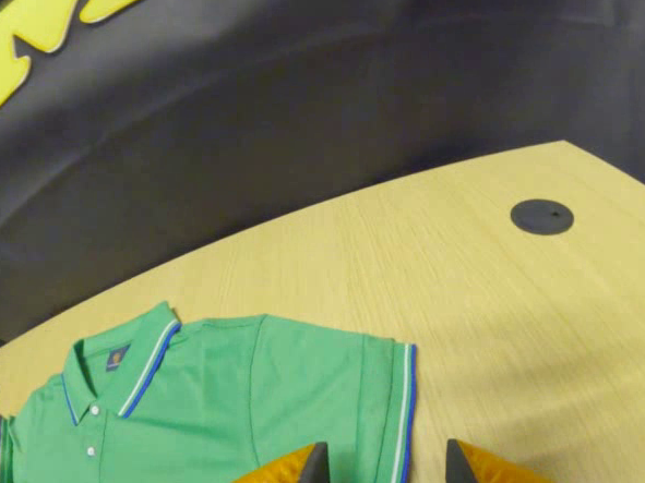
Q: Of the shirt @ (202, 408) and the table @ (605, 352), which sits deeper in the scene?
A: That would be the shirt.
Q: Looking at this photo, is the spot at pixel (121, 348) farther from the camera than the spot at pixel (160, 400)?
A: Yes.
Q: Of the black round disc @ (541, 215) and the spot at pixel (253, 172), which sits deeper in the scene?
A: Probably the spot at pixel (253, 172).
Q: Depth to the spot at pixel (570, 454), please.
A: Close to 10.3 cm.
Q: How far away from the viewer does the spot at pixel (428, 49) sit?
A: 30.0 cm.
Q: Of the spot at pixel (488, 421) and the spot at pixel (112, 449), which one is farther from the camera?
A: The more distant is the spot at pixel (112, 449).
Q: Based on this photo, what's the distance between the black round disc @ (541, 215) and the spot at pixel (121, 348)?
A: Straight line: 42.0 cm.
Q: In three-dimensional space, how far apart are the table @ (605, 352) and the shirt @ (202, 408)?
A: About 25.5 cm.
